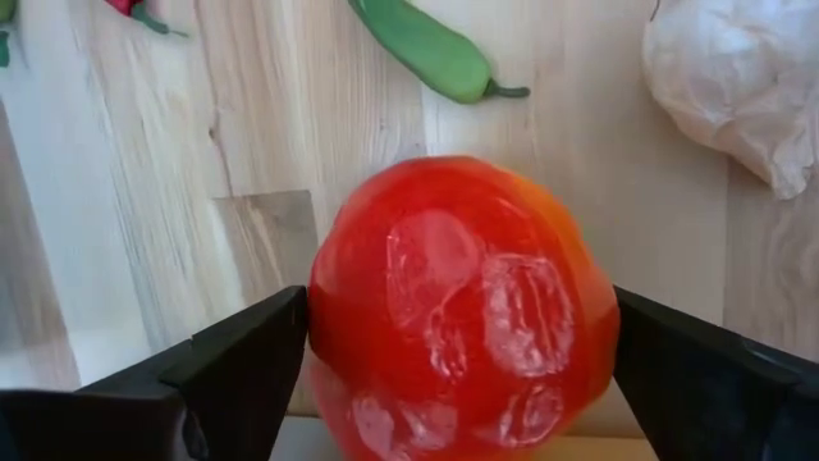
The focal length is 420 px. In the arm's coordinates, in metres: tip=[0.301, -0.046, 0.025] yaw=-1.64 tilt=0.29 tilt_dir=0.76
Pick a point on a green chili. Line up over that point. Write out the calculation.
Green chili: at (429, 48)
Spot straight below the gripper: (451, 307)
Gap right in the image ≈ -0.010 m
Gap up in the image ≈ 0.070 m
Image right, in the arm's axes = (cos(yaw), sin(yaw)) = (cos(-1.64), sin(-1.64)) = (-0.069, -0.998)
Image up, in the arm's axes = (-sin(yaw), cos(yaw)) = (0.998, -0.069)
Move = gap right × image right + gap up × image up = -0.010 × (-0.069, -0.998) + 0.070 × (0.998, -0.069) = (0.071, 0.005) m
Target = tip + move = (0.301, -0.046) + (0.071, 0.005) = (0.372, -0.041) m
Distance to move = √(0.071² + 0.005²) = 0.071 m
Already lined up (within 0.02 m)? 0.071 ≥ 0.02, so no
